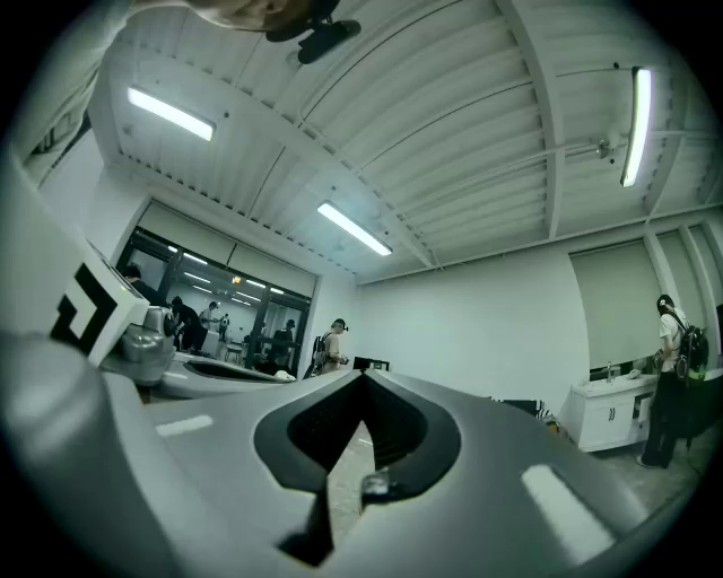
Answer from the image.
Which sits closer to the camera, point x=286, y=133 or point x=226, y=191, in this frame?
point x=286, y=133
What's the camera depth reading for point x=512, y=238 in feet?
6.0
For point x=418, y=350 and point x=503, y=217, which is farther from the camera?
point x=418, y=350
Quick one: depth of point x=313, y=332 in feet?
9.9
What's the range from the camera to point x=268, y=222 in feet?
8.1
need distance point x=226, y=191 to point x=503, y=217
In feet, please.
11.9
How far is point x=268, y=222 located from point x=418, y=350 in feet?
10.3
